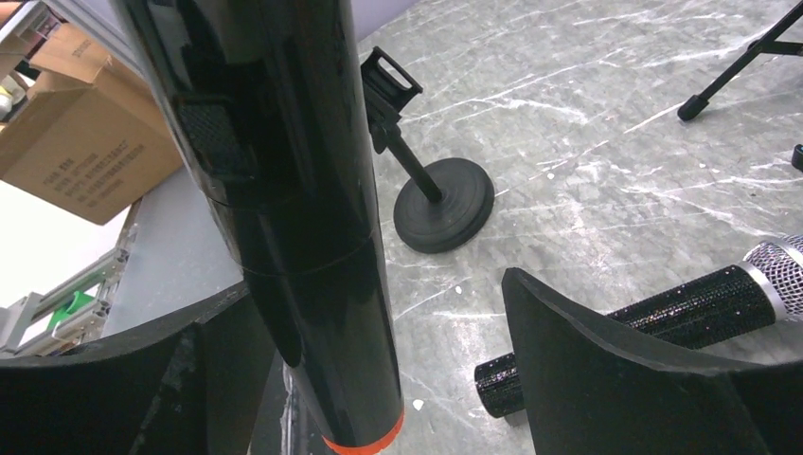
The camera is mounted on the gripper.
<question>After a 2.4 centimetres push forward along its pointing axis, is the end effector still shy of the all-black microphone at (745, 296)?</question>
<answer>yes</answer>
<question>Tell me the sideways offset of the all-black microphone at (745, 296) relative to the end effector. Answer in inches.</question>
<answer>From here, 8.0 inches right.</answer>
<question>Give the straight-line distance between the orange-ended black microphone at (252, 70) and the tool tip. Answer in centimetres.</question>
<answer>Roughly 10.0 centimetres.</answer>
